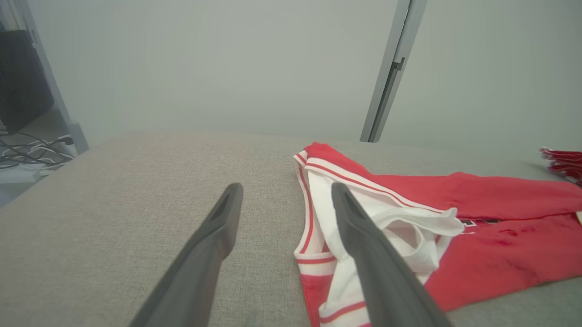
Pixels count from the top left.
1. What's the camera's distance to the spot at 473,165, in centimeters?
37.1 centimeters.
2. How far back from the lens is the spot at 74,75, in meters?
0.587 meters.
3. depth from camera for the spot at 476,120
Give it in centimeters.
68.9 centimeters.
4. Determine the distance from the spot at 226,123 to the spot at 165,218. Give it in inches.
20.0 inches.
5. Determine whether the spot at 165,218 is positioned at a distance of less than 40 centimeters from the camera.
Yes.
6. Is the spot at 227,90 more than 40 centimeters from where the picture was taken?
Yes.
